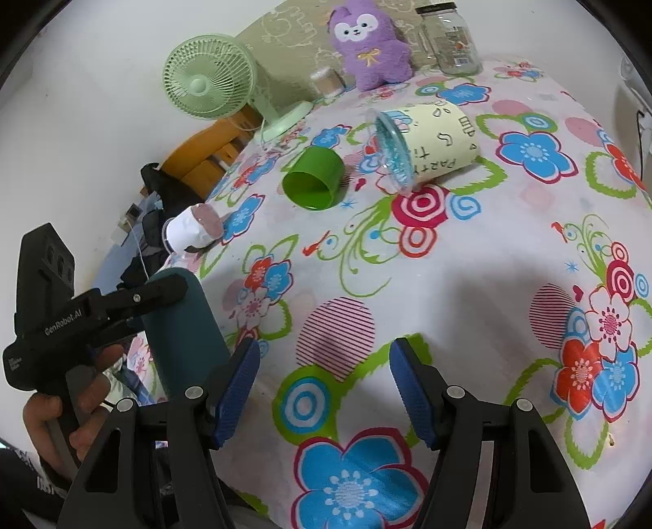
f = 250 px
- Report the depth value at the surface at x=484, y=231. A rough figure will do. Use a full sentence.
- The distance from the camera to the surface at x=484, y=231 is 14cm.
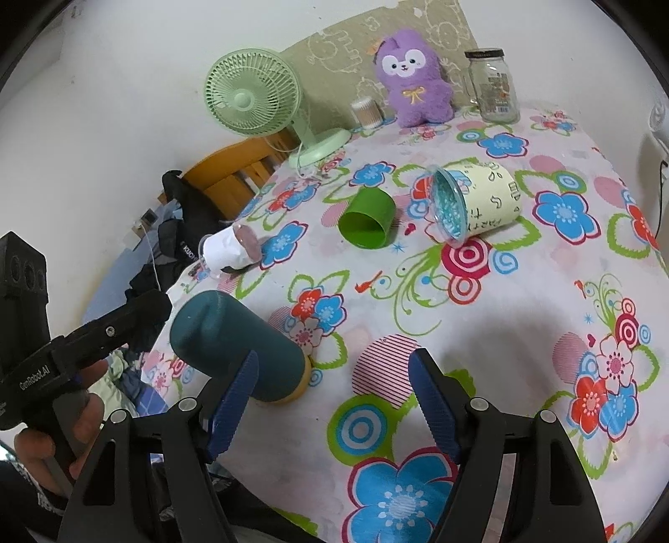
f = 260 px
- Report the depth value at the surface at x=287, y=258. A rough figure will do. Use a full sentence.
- The distance from the camera to the surface at x=287, y=258 is 34cm.
